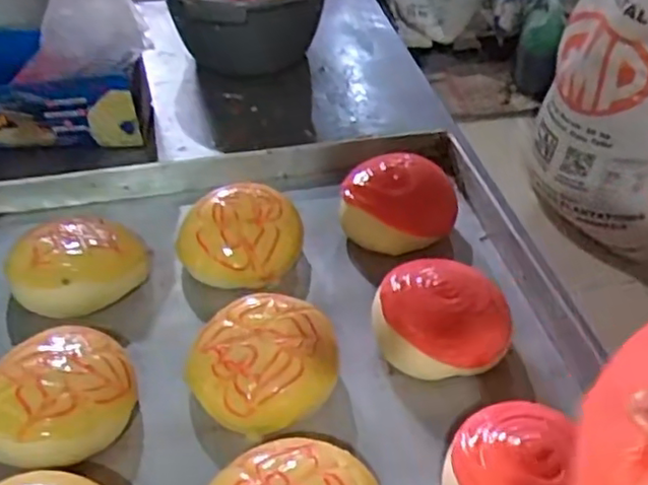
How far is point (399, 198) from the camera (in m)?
0.541
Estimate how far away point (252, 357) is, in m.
0.431
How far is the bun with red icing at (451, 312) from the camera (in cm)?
47.3
